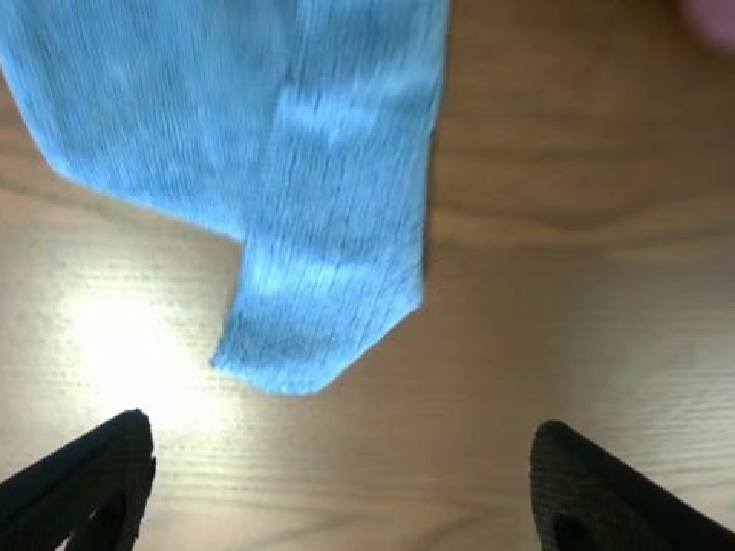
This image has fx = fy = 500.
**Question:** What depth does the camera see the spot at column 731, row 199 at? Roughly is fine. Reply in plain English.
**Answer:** 272mm from the camera.

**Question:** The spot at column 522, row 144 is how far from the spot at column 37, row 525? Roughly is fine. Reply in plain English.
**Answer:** ~239mm

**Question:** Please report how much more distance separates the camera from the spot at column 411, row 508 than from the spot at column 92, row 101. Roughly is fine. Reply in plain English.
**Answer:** Roughly 107mm.

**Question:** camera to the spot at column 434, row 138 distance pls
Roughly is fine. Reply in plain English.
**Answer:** Its depth is about 238mm.

